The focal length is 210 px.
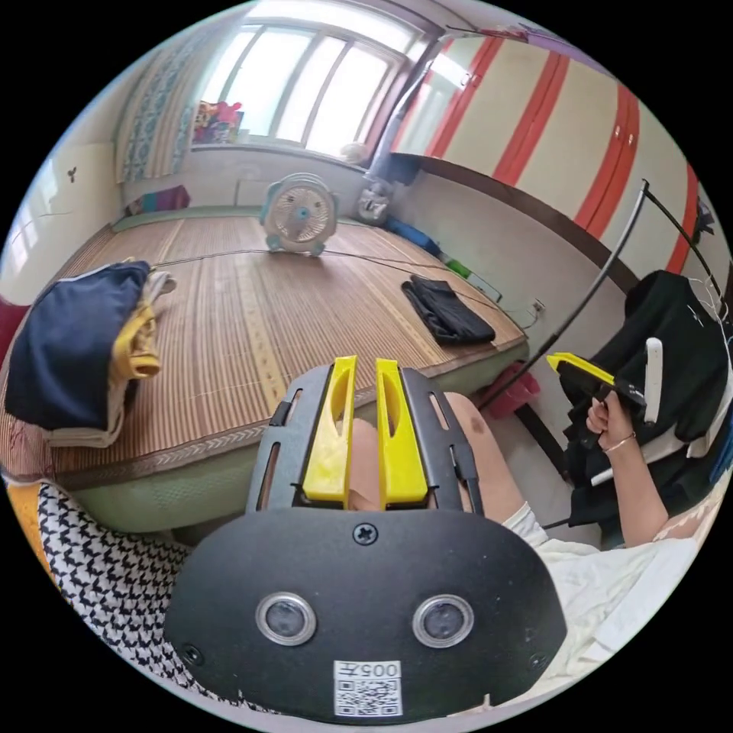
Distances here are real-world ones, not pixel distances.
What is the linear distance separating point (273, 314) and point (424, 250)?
1.55m

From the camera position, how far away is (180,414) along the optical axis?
0.29 meters

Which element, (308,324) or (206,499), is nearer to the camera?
(206,499)

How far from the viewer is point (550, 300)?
1153 mm

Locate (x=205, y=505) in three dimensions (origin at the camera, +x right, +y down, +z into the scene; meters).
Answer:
(-0.276, 0.226, 0.255)

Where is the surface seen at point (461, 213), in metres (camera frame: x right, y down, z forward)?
(0.781, -1.331, 1.428)

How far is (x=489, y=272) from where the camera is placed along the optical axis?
145.1 cm

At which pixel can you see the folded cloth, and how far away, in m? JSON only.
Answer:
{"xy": [447, 309], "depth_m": 0.825}

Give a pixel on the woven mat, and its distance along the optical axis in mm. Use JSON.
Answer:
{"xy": [305, 305], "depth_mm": 597}

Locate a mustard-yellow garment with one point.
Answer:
[142,347]

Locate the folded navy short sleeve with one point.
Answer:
(65, 343)

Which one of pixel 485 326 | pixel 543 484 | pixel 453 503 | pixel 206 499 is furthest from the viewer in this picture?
pixel 543 484

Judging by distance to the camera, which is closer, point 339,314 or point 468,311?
point 339,314

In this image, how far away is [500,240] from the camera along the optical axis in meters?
1.29

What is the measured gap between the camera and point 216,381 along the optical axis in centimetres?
35.3

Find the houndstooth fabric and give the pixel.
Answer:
(107, 565)

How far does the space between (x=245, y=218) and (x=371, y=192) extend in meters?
1.18

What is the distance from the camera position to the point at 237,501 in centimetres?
29.4

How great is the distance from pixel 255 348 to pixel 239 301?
18.5 centimetres

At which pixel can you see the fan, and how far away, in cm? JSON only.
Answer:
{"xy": [297, 215], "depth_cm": 70.5}

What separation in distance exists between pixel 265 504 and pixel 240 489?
343mm

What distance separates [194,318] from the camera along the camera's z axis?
0.42 metres

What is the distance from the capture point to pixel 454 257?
162.9 cm
